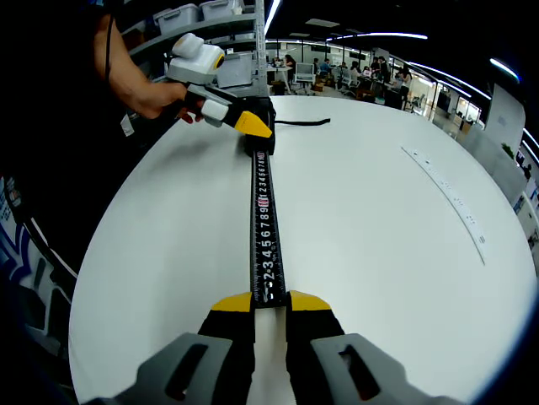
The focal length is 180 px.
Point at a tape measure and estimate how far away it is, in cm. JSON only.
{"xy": [268, 288], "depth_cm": 11.4}
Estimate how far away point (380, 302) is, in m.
0.113
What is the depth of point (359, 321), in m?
0.106
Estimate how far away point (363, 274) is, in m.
0.133
